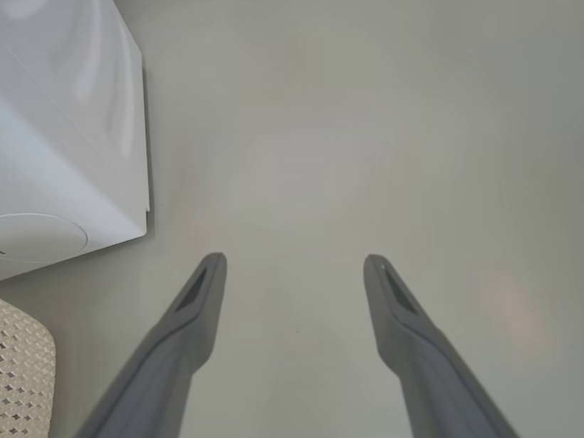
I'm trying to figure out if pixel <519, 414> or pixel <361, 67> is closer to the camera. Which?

pixel <519, 414>

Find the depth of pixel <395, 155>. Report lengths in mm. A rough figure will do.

446

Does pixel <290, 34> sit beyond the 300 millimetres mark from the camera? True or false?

True.

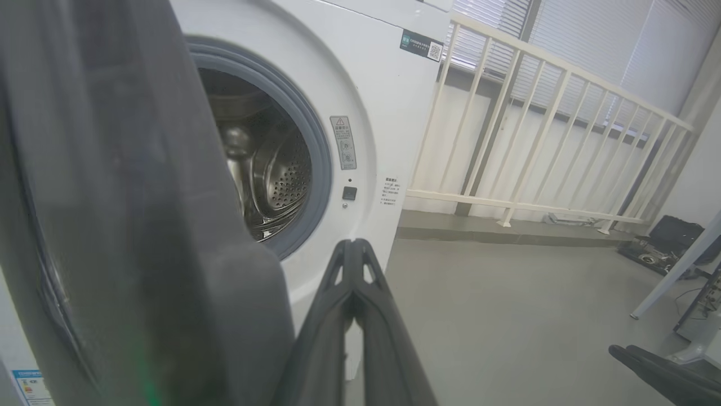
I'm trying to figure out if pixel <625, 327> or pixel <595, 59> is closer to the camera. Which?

pixel <625, 327>

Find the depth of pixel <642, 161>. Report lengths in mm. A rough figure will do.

1799

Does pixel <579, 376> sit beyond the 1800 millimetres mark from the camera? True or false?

False.

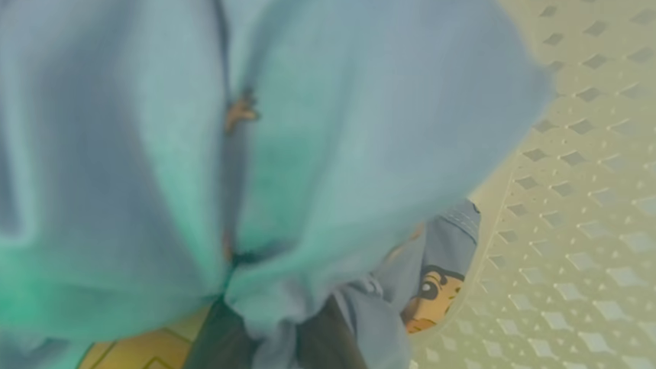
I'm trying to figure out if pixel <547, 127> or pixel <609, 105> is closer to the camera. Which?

pixel <609, 105>

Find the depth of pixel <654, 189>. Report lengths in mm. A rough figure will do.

122

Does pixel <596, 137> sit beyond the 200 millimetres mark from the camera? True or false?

False.

